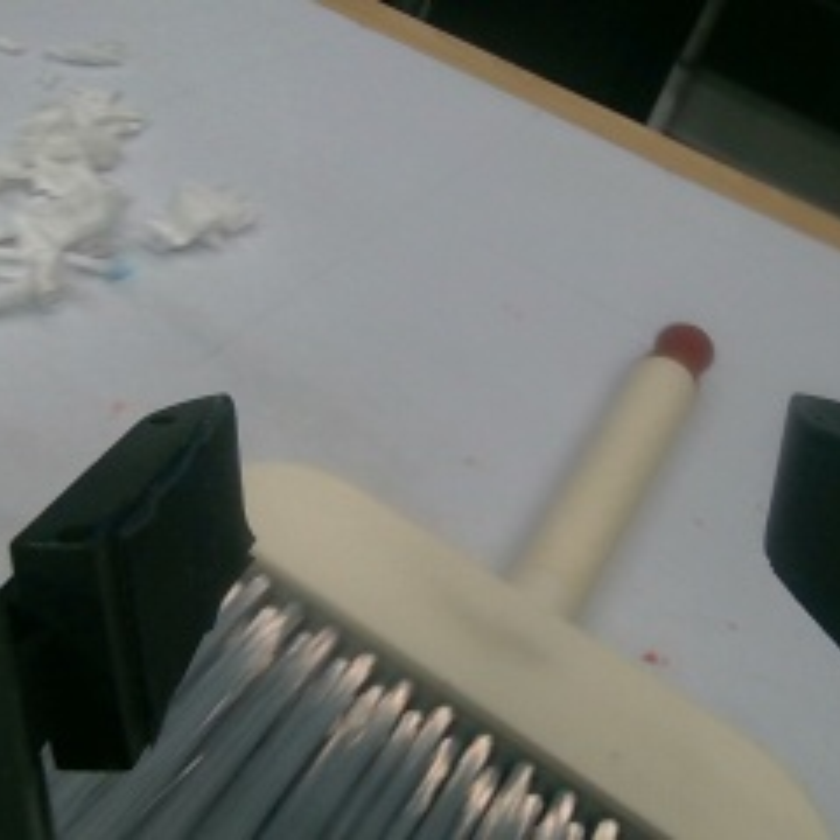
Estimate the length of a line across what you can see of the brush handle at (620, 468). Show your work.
Real size ~ 2.2 cm
Endpoints: (587, 449), (648, 484)
Size in the image = sqrt((648 - 587)**2 + (484 - 449)**2) = 70 px
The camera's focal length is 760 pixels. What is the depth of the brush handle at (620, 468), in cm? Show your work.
Depth = focal length * real size / size in the image = 760 * 2.2 / 70 = 23.9 cm
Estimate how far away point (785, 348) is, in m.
0.32
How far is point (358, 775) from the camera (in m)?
0.15
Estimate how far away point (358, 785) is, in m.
0.15
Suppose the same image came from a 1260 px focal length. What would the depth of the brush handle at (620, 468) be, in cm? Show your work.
Depth = focal length * real size / size in the image = 1260 * 2.2 / 70 = 39.6 cm
